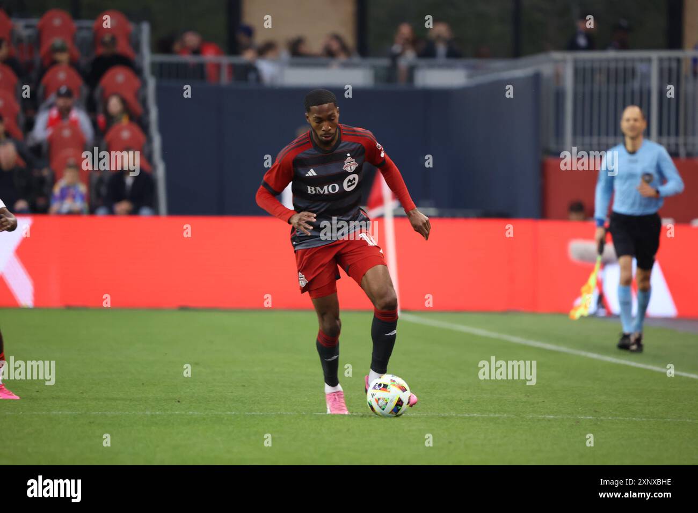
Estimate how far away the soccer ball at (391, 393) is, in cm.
825.8
